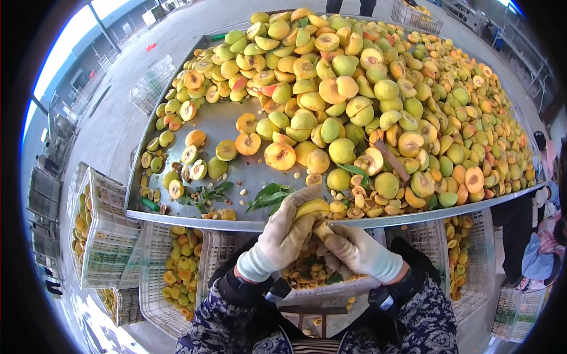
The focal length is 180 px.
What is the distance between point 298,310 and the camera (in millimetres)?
640

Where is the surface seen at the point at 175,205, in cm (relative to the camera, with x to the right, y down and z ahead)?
(-35.3, 7.6, 43.5)

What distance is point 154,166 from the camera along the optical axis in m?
0.468

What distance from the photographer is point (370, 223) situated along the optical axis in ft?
1.108

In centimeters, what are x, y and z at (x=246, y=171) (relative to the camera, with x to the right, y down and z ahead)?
(-13.2, -1.9, 45.3)

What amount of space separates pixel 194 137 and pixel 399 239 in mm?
752

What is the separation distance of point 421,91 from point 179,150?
0.795 m

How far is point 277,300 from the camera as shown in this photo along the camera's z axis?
0.248 meters

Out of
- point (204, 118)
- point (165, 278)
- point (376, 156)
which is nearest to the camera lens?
point (376, 156)

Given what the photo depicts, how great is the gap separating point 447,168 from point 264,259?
1.649 feet

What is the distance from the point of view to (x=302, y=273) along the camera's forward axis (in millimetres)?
574

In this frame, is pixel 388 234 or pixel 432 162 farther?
pixel 388 234

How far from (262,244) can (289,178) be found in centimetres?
22.0

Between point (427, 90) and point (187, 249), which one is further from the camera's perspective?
point (187, 249)

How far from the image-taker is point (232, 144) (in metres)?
0.445

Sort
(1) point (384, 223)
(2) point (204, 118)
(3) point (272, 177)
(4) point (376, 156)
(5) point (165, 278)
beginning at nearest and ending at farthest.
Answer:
(1) point (384, 223)
(4) point (376, 156)
(3) point (272, 177)
(2) point (204, 118)
(5) point (165, 278)

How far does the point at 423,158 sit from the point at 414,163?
0.031m

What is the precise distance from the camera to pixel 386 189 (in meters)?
0.363

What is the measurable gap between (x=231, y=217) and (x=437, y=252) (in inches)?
28.45

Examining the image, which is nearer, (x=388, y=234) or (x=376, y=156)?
(x=376, y=156)

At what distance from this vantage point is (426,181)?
356 millimetres

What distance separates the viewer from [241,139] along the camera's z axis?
1.455 ft

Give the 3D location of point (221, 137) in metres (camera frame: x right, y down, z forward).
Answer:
(-0.234, -0.127, 0.506)
